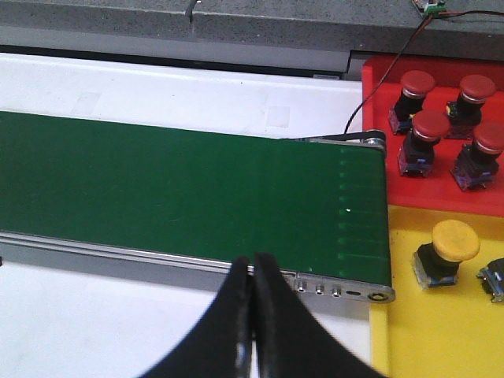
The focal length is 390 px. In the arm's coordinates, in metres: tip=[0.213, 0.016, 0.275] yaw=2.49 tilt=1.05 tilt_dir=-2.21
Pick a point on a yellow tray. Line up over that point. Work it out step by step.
Yellow tray: pixel (443, 332)
Where the gripper would land: below the picture
Offset right in the picture ~ 0.160 m
Offset up in the picture ~ 0.069 m
Picture right, in the arm's axes = (cos(yaw), sin(yaw)) = (cos(2.49), sin(2.49)) = (-0.795, 0.606)
Picture up, in the arm's axes = (-sin(yaw), cos(yaw)) = (-0.606, -0.795)
Move = offset right * picture right + offset up * picture up = 0.160 * (-0.795, 0.606) + 0.069 * (-0.606, -0.795) = (-0.169, 0.042) m
Goal = tip + move = (0.213, 0.016) + (-0.169, 0.042) = (0.044, 0.058) m
Distance to move = sqrt((-0.169)**2 + 0.042**2) = 0.174 m
Already lined up (within 0.02 m)? 0.174 >= 0.02, so no
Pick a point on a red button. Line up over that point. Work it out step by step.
Red button: pixel (417, 82)
Where the gripper would land: below the picture
Offset right in the picture ~ 0.182 m
Offset up in the picture ~ 0.320 m
Picture right, in the arm's axes = (cos(yaw), sin(yaw)) = (cos(2.49), sin(2.49)) = (-0.795, 0.606)
Picture up, in the arm's axes = (-sin(yaw), cos(yaw)) = (-0.606, -0.795)
Move = offset right * picture right + offset up * picture up = 0.182 * (-0.795, 0.606) + 0.320 * (-0.606, -0.795) = (-0.339, -0.144) m
Goal = tip + move = (0.213, 0.016) + (-0.339, -0.144) = (-0.126, -0.128) m
Distance to move = sqrt((-0.339)**2 + (-0.144)**2) = 0.368 m
Already lined up (within 0.02 m)? 0.368 >= 0.02, so no
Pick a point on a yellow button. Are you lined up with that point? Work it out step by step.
Yellow button: pixel (455, 240)
Where the gripper would land: below the picture
Offset right in the picture ~ 0.160 m
Offset up in the picture ~ 0.118 m
Picture right, in the arm's axes = (cos(yaw), sin(yaw)) = (cos(2.49), sin(2.49)) = (-0.795, 0.606)
Picture up, in the arm's axes = (-sin(yaw), cos(yaw)) = (-0.606, -0.795)
Move = offset right * picture right + offset up * picture up = 0.160 * (-0.795, 0.606) + 0.118 * (-0.606, -0.795) = (-0.199, 0.003) m
Goal = tip + move = (0.213, 0.016) + (-0.199, 0.003) = (0.014, 0.019) m
Distance to move = sqrt((-0.199)**2 + 0.003**2) = 0.199 m
Lined up (within 0.02 m)? 0.199 >= 0.02, so no
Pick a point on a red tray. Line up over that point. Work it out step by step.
Red tray: pixel (438, 192)
Where the gripper would land: below the picture
Offset right in the picture ~ 0.200 m
Offset up in the picture ~ 0.223 m
Picture right, in the arm's axes = (cos(yaw), sin(yaw)) = (cos(2.49), sin(2.49)) = (-0.795, 0.606)
Picture up, in the arm's axes = (-sin(yaw), cos(yaw)) = (-0.606, -0.795)
Move = offset right * picture right + offset up * picture up = 0.200 * (-0.795, 0.606) + 0.223 * (-0.606, -0.795) = (-0.294, -0.056) m
Goal = tip + move = (0.213, 0.016) + (-0.294, -0.056) = (-0.081, -0.040) m
Distance to move = sqrt((-0.294)**2 + (-0.056)**2) = 0.299 m
Already lined up (within 0.02 m)? 0.299 >= 0.02, so no
